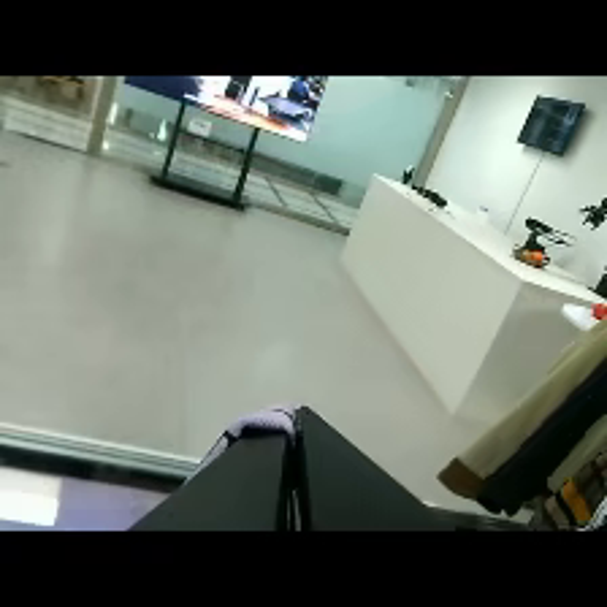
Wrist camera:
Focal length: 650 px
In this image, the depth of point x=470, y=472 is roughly 1.52 m.
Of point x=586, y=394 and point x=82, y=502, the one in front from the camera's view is point x=82, y=502.
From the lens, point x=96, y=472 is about 1.14 m away.
